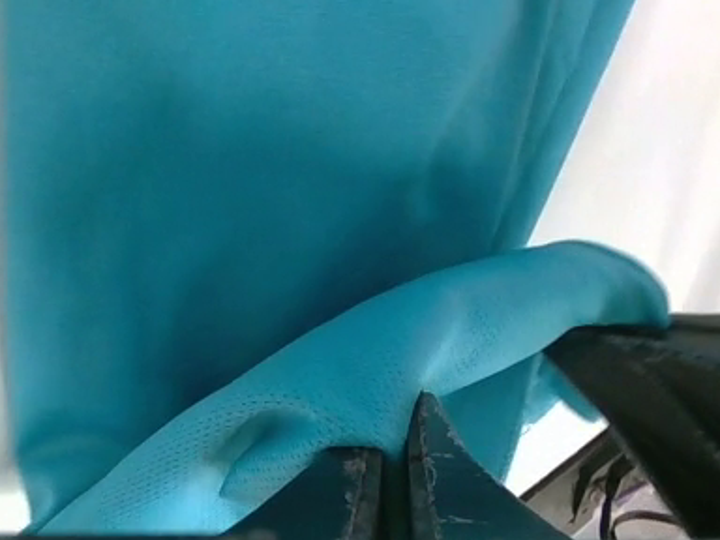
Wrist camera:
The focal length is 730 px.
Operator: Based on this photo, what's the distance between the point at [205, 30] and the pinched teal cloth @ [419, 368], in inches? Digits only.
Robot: 2.9
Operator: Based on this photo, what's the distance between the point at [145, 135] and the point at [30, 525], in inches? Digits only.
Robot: 4.0
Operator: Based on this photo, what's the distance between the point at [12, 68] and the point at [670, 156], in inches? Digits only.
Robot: 10.7
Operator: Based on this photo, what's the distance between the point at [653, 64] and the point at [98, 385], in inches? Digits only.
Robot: 8.5
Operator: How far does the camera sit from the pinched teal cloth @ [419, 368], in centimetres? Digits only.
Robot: 13.7
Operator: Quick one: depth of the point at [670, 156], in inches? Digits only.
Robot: 12.4
